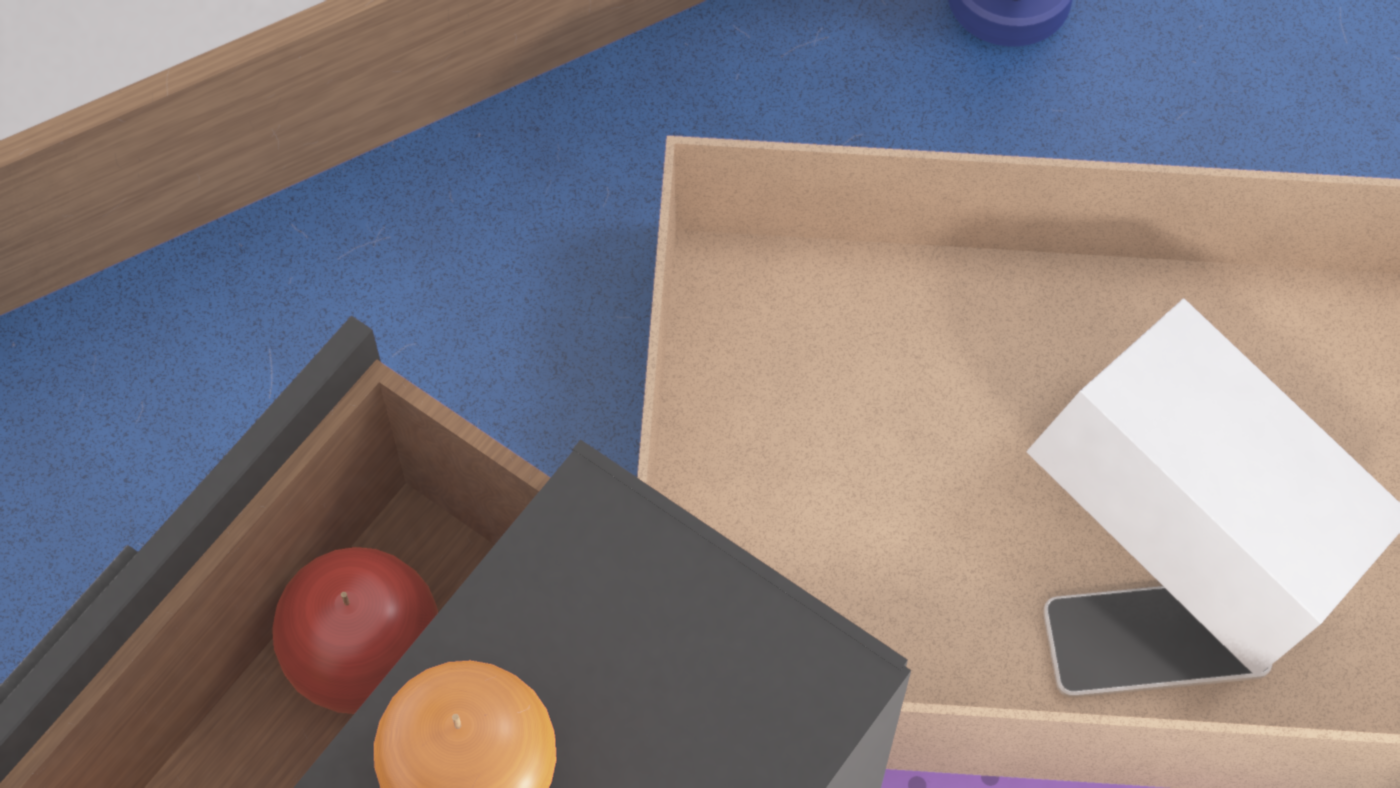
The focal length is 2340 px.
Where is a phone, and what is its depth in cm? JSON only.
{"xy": [1133, 644], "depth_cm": 155.2}
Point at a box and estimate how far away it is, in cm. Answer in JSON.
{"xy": [1220, 487], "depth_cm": 147.8}
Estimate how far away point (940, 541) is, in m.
1.593
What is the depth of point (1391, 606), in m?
1.574
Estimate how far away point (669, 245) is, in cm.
161.3
